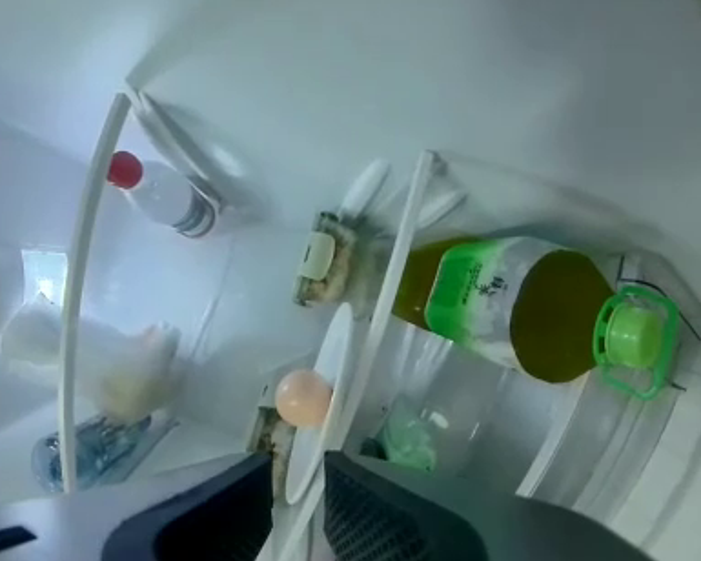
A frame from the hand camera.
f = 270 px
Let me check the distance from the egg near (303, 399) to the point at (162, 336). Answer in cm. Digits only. 24.7
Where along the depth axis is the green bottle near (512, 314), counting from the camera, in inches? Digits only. 6.3
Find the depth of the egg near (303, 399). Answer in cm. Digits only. 17.1
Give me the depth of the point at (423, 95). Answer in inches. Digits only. 4.9
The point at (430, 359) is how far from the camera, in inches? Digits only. 16.2
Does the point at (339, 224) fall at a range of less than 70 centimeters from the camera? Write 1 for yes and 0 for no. 1
